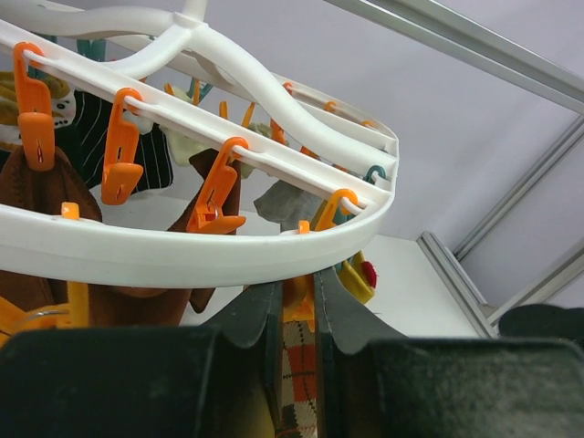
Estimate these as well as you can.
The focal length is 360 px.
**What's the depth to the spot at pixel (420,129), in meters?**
0.740

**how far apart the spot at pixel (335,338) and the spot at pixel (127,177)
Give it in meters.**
0.167

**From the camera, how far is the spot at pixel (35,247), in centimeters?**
8.1

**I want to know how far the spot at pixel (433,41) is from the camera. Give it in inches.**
12.1

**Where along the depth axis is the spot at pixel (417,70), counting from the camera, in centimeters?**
64.2

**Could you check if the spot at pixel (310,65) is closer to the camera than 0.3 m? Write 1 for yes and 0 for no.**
0

